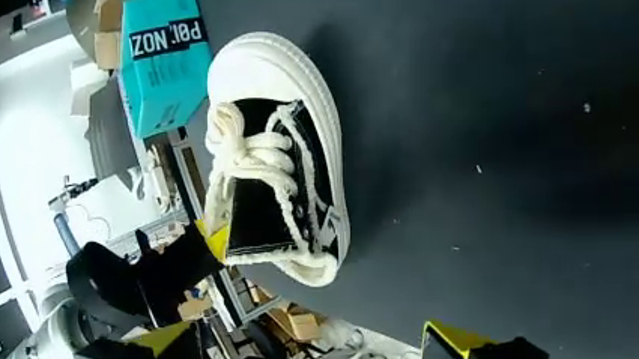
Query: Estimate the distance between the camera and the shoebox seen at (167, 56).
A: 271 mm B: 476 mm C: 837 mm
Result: B
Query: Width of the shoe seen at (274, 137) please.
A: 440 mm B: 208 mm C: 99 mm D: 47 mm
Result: C
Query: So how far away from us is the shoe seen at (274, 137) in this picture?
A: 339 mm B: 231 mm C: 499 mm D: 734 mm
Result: B
